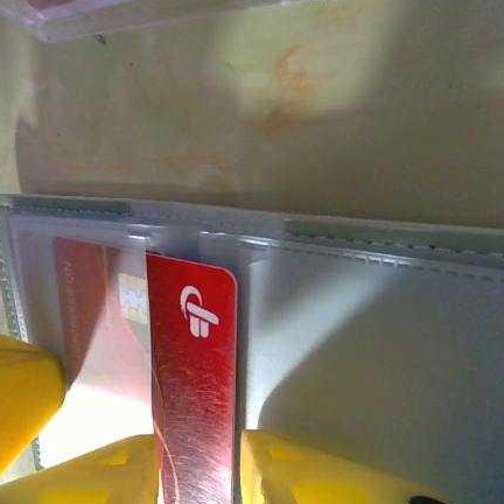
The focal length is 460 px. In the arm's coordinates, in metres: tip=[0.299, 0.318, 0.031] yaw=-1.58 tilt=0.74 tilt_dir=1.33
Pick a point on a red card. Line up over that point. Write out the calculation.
Red card: pixel (193, 370)
Where the gripper would land: (225, 434)
Error right in the image ≈ -0.007 m
Error up in the image ≈ 0.013 m
Image right, in the arm's axes = (cos(yaw), sin(yaw)) = (cos(-1.58), sin(-1.58)) = (-0.009, -1.000)
Image up, in the arm's axes = (-sin(yaw), cos(yaw)) = (1.000, -0.009)
Move = error right × image right + error up × image up = -0.007 × (-0.009, -1.000) + 0.013 × (1.000, -0.009) = (0.013, 0.007) m
Goal = tip + move = (0.299, 0.318) + (0.013, 0.007) = (0.312, 0.325) m
Length of the move = √(0.013² + 0.007²) = 0.015 m
Lined up before the move (within 0.02 m)? 0.015 < 0.02, so yes
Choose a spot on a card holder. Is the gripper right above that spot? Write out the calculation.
Card holder: pixel (421, 345)
Where the gripper would land: (225, 434)
Error right in the image ≈ 0.036 m
Error up in the image ≈ 0.029 m
Image right, in the arm's axes = (cos(yaw), sin(yaw)) = (cos(-1.58), sin(-1.58)) = (-0.009, -1.000)
Image up, in the arm's axes = (-sin(yaw), cos(yaw)) = (1.000, -0.009)
Move = error right × image right + error up × image up = 0.036 × (-0.009, -1.000) + 0.029 × (1.000, -0.009) = (0.029, -0.036) m
Goal = tip + move = (0.299, 0.318) + (0.029, -0.036) = (0.328, 0.282) m
Length of the move = √(0.029² + (-0.036)²) = 0.046 m
Lined up (within 0.02 m)? 0.046 ≥ 0.02, so no
